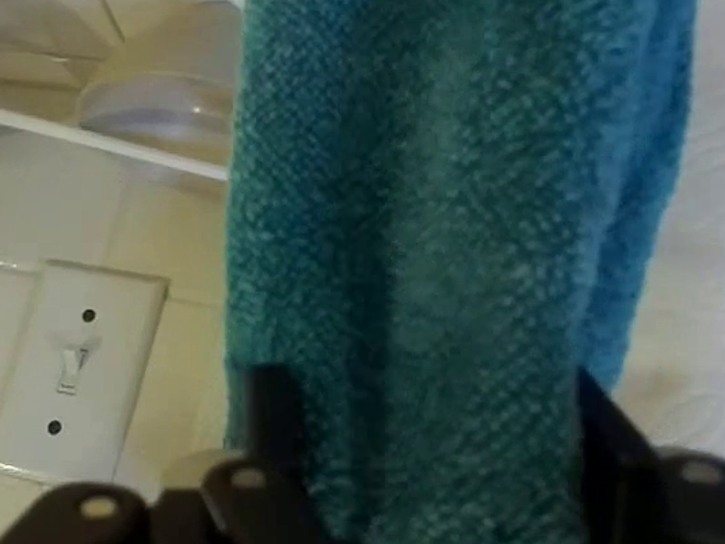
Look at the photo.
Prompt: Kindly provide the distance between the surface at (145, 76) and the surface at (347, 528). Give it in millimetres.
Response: Best guess: 298 mm.

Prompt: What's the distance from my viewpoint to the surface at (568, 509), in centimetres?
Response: Approximately 14.9 cm.

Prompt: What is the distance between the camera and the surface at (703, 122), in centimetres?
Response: Roughly 35.5 cm from the viewpoint.

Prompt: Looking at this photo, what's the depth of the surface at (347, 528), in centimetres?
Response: The depth is 15.8 cm.

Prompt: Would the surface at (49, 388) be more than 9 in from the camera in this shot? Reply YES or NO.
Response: YES.

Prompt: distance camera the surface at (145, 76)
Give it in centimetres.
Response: Depth: 41.4 cm.

